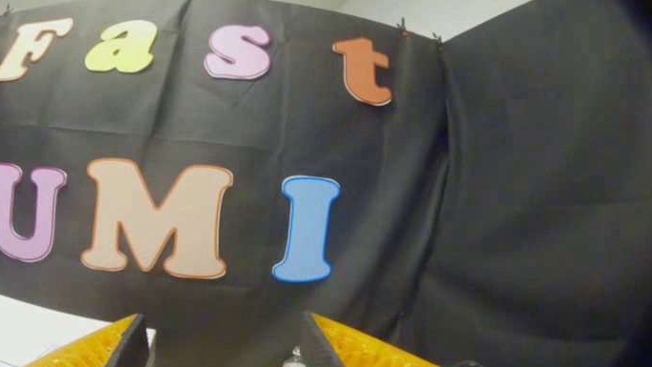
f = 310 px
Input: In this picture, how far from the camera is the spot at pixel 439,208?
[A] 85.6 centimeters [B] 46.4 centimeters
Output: [A]
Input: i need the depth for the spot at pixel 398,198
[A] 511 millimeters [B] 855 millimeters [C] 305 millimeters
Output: [B]
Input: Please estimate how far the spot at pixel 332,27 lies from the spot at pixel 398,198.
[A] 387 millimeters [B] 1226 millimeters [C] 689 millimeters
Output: [C]
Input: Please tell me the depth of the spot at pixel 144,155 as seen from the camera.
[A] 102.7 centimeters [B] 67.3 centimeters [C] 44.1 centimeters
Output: [B]
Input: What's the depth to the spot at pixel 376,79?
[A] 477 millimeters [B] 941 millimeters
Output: [B]
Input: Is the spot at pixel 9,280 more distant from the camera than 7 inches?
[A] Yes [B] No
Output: [A]
